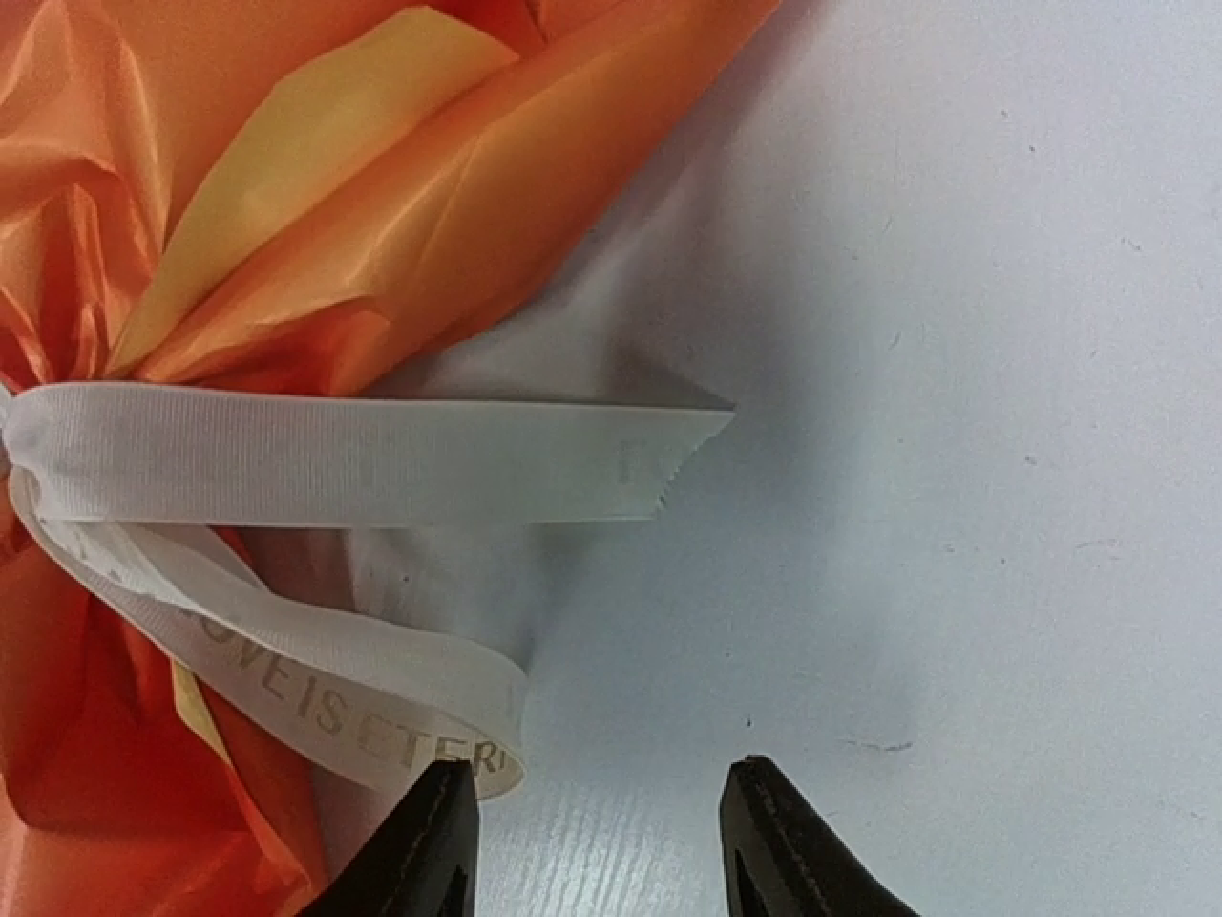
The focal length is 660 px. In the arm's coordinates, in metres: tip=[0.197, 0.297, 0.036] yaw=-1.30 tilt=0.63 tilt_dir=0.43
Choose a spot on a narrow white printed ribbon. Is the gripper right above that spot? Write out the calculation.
Narrow white printed ribbon: pixel (121, 463)
Spot straight below the gripper: (630, 726)
Gap right in the picture ≈ -0.074 m
Gap up in the picture ≈ 0.050 m
Picture right, in the arm's axes = (cos(yaw), sin(yaw)) = (cos(-1.30), sin(-1.30)) = (0.267, -0.964)
Picture up, in the arm's axes = (-sin(yaw), cos(yaw)) = (0.964, 0.267)
Move = gap right × picture right + gap up × picture up = -0.074 × (0.267, -0.964) + 0.050 × (0.964, 0.267) = (0.028, 0.085) m
Target = tip + move = (0.197, 0.297) + (0.028, 0.085) = (0.225, 0.382) m
Length of the move = √(0.028² + 0.085²) = 0.089 m
Lined up (within 0.02 m)? 0.089 ≥ 0.02, so no
